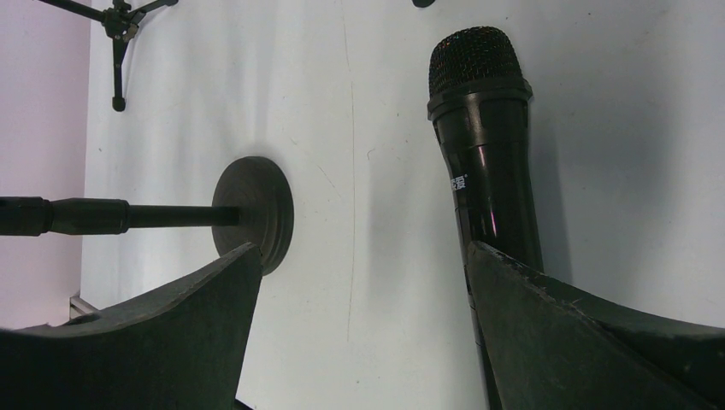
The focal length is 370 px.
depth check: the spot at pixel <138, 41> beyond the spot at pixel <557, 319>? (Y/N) Y
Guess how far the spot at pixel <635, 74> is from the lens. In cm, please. 16.3 centimeters
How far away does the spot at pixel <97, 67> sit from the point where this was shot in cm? 65.9 centimeters
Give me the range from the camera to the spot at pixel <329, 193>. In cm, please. 28.2 centimeters
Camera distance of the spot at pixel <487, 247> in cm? 13.3 centimeters
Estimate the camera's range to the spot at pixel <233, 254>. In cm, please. 12.4 centimeters
